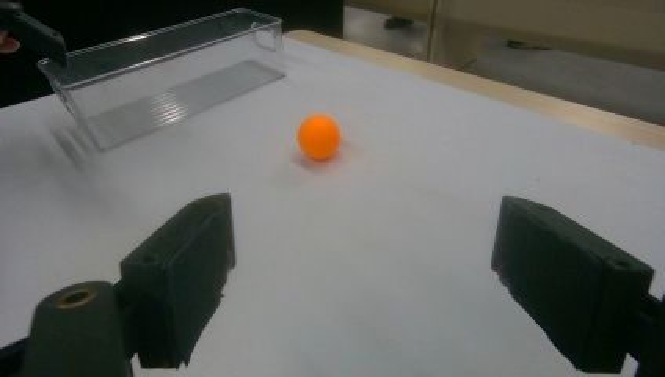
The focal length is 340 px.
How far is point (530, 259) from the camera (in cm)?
8.2
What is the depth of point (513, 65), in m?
2.08
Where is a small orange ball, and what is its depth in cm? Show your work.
Pixel: (319, 135)
Endpoints: (304, 122), (335, 153)
Apparent size = √((335 − 304)² + (153 − 122)²) = 44 px
True size ≈ 4.0 cm
Distance from the camera = focal length × true size ÷ apparent size = 340 × 4.0 ÷ 44 = 30.9 cm
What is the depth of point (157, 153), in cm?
35.1
